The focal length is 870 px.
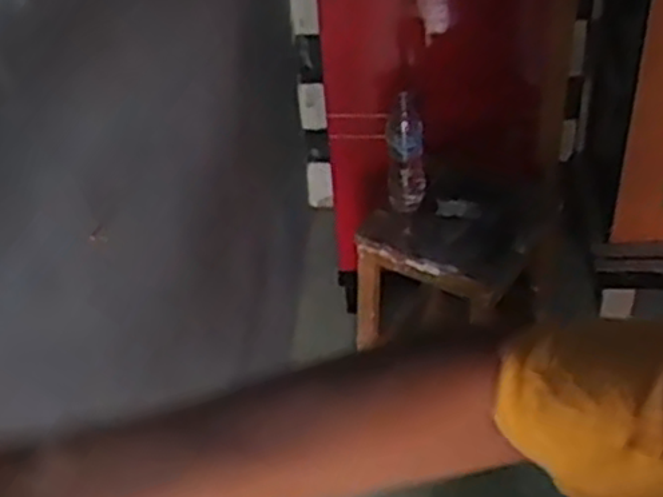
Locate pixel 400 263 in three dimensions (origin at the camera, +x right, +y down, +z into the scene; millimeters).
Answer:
(120, 27, 1525)

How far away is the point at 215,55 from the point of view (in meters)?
1.643

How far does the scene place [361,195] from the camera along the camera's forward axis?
1872 millimetres

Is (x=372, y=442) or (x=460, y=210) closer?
(x=372, y=442)

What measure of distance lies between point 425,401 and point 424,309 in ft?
4.592

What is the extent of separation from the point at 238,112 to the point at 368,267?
1.373 feet

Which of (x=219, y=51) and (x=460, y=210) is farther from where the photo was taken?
(x=219, y=51)

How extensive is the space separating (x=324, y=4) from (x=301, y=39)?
48.0 centimetres

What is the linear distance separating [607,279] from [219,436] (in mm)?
1650

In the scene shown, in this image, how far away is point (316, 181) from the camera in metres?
2.400

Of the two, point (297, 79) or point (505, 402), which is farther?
point (297, 79)

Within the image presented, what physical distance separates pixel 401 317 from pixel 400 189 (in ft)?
1.002

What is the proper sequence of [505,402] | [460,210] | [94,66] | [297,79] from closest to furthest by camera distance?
[505,402]
[94,66]
[460,210]
[297,79]

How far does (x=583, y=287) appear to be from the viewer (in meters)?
1.863

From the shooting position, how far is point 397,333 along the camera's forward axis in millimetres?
1760

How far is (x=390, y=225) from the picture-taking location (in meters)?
1.520

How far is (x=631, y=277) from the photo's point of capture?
6.293ft

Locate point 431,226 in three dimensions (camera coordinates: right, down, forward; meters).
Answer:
(0.168, -0.037, 1.472)

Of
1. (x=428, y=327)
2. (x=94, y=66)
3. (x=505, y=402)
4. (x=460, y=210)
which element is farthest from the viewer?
(x=428, y=327)

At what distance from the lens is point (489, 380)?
0.407 m

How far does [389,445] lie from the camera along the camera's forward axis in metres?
0.409

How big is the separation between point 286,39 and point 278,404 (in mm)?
1802

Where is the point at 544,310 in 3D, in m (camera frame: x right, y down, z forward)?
(0.446, 0.130, 1.831)
